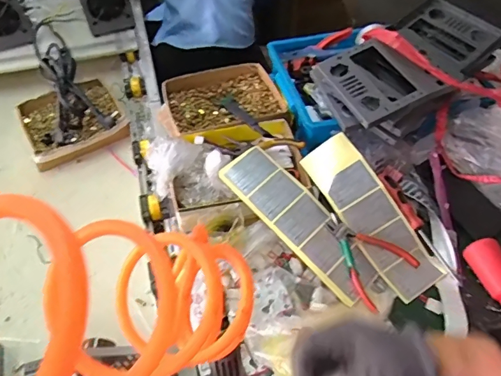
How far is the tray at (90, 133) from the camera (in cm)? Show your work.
Edge pixels: (27, 139), (117, 102)
True span across the view ≈ 21.5 cm
Apparent span = √((117 − 27)² + (139 − 102)²) = 97 px
Focal length ≈ 440 px
Distance = focal length × true span / apparent span = 440 × 21.5 / 97 = 97.5 cm
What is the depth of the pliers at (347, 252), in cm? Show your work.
Edge pixels: (331, 213), (376, 312)
True span across the view ≈ 16.5 cm
Apparent span = √((376 − 331)² + (312 − 213)²) = 109 px
Distance = focal length × true span / apparent span = 440 × 16.5 / 109 = 66.6 cm
